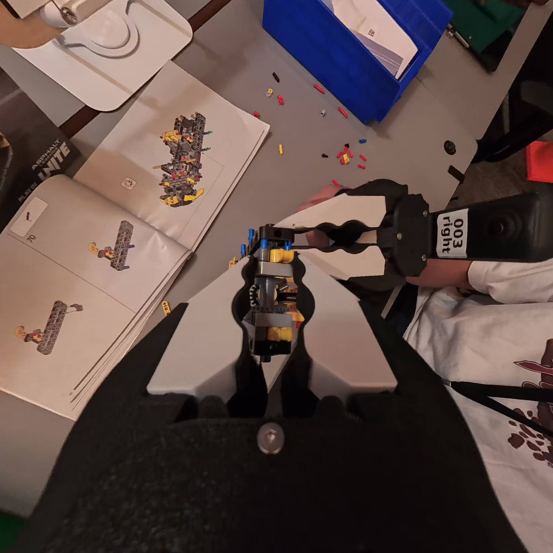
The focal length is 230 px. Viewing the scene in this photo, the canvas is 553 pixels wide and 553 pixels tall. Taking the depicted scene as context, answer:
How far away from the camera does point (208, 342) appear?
7.6 centimetres

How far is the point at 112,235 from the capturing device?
1.048 ft

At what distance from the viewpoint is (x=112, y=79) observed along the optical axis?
35.4 cm

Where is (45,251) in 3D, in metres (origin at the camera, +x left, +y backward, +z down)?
(0.301, -0.303, -0.032)

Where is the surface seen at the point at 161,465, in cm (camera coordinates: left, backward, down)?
(2.3, -4.5, 3.7)

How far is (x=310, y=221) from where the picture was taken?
0.159m

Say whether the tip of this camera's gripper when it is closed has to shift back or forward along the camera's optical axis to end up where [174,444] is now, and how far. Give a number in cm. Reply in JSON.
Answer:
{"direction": "back", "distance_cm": 10.4}

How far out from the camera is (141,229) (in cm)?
32.9

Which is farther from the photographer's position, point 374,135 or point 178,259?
point 374,135

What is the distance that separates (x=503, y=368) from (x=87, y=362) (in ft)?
1.865

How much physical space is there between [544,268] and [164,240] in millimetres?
530

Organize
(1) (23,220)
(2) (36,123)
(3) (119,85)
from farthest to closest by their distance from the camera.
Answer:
(3) (119,85) → (1) (23,220) → (2) (36,123)

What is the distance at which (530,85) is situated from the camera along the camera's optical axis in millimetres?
659

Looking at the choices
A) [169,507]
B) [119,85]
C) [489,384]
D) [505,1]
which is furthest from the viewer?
[505,1]

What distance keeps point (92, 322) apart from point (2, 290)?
0.109 m

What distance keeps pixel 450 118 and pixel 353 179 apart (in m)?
0.319

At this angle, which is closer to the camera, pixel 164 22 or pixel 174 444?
pixel 174 444

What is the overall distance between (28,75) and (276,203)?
0.391m

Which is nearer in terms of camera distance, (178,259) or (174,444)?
(174,444)

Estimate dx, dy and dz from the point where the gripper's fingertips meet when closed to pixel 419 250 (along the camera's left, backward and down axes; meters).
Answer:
(-0.130, -0.058, -0.009)

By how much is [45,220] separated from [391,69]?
0.583 m

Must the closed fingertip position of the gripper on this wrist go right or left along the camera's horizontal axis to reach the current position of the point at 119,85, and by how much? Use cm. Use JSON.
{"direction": "left", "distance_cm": 24.1}

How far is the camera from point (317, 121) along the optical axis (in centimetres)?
44.5

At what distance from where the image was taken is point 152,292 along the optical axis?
33.4 centimetres

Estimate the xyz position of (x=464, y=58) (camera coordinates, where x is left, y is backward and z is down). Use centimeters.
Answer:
(-46.2, -57.1, -53.7)

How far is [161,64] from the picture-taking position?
14.79 inches

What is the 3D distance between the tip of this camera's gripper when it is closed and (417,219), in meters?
0.140
